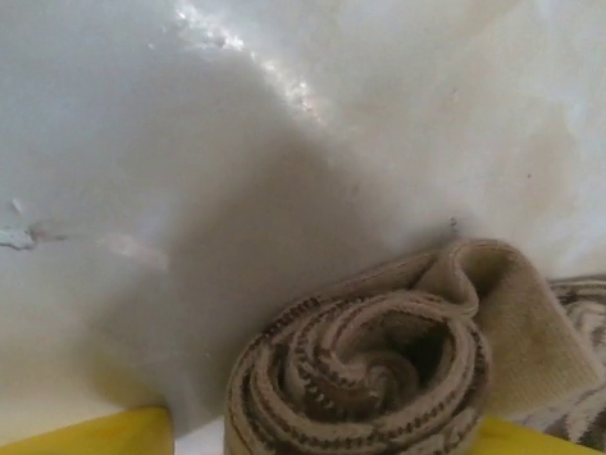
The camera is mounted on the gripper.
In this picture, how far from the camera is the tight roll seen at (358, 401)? 0.071 m.
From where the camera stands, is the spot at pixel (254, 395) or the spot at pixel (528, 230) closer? The spot at pixel (254, 395).
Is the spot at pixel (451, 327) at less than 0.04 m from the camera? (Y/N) N.
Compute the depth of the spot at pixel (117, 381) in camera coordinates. 0.079 m.
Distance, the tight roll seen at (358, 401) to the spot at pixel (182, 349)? 0.030 m.
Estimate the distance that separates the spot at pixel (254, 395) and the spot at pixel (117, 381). 0.023 m.
